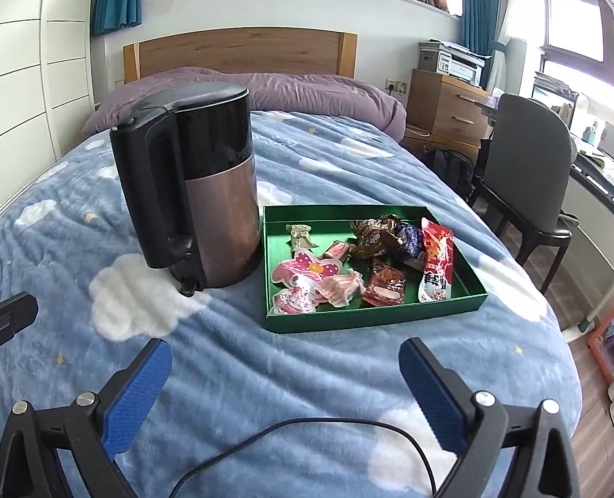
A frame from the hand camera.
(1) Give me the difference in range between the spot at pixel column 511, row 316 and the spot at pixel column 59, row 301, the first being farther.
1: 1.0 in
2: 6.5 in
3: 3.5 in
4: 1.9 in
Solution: 4
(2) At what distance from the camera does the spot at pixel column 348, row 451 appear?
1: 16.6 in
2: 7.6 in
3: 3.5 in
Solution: 2
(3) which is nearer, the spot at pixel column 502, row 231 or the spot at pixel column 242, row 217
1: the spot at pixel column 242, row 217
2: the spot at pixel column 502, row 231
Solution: 1
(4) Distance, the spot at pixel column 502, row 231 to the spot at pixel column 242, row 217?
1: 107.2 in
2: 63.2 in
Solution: 2
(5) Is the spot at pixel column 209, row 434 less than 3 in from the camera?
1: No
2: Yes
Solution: 1
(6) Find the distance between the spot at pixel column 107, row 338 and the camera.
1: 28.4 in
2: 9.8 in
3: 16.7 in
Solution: 2
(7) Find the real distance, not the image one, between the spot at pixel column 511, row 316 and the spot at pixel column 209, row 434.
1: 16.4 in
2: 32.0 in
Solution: 1
